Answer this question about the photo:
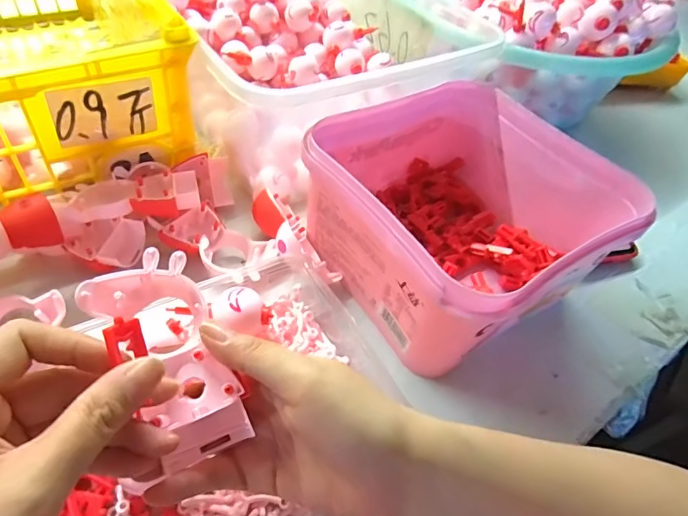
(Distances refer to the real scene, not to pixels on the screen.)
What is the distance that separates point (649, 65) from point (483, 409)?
426mm

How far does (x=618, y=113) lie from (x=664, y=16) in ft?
0.471

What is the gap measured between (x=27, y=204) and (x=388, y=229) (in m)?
0.276

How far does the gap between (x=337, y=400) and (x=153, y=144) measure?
30.6cm

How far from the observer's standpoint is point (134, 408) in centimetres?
17.2

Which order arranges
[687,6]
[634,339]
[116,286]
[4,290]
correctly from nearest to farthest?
[116,286] → [4,290] → [634,339] → [687,6]

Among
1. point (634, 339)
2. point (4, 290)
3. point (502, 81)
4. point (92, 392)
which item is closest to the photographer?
point (92, 392)

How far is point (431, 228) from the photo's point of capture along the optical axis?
1.377 feet

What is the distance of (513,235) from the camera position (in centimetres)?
40.9

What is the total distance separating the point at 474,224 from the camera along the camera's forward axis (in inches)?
16.96

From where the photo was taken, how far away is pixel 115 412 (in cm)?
16.5

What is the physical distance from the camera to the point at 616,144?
1.979ft

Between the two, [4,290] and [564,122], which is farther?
[564,122]

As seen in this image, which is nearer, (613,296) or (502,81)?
(613,296)

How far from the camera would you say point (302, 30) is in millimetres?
547

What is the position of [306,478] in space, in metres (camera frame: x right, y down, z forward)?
(-0.019, 0.106, 0.219)

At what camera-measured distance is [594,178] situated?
372 mm

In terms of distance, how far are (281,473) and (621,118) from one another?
0.633 meters

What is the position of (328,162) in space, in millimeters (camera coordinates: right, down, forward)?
(-12, -66, 319)

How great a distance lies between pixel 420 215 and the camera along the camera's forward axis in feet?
1.377

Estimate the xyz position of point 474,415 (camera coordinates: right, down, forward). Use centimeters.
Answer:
(9.0, 11.1, 32.9)

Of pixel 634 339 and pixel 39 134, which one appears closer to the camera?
pixel 39 134

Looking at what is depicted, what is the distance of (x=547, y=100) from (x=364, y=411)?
0.462 m
